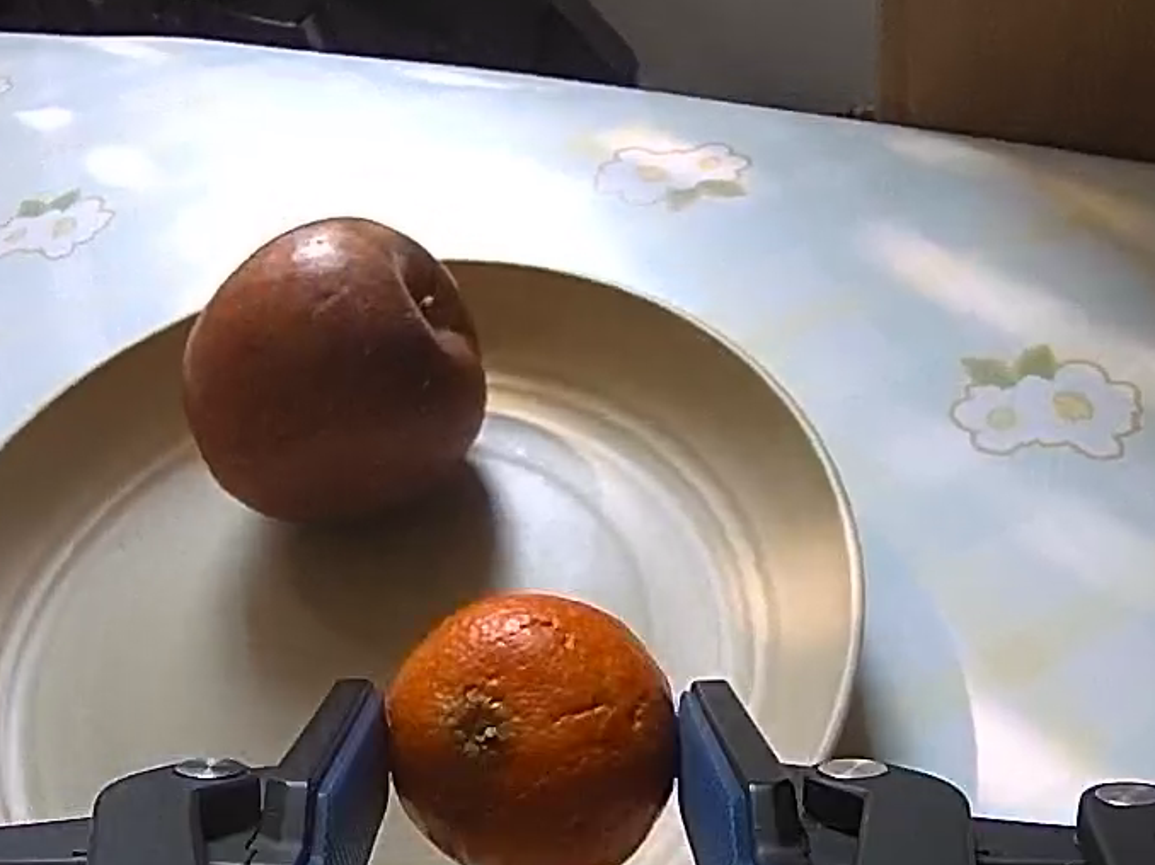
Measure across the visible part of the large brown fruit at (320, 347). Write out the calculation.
Physical size ≈ 5.9 cm
Edge pixels: (277, 238), (385, 510)
Apparent size = √((385 − 277)² + (510 − 238)²) = 293 px
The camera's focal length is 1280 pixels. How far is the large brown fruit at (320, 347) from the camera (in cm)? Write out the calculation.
Distance = focal length × physical size ÷ apparent size = 1280 × 5.9 ÷ 293 = 25.8 cm
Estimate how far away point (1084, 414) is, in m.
0.275
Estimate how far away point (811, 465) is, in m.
0.240
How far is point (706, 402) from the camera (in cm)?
26.7
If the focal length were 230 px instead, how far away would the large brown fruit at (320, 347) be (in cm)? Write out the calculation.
Distance = focal length × physical size ÷ apparent size = 230 × 5.9 ÷ 293 = 4.6 cm
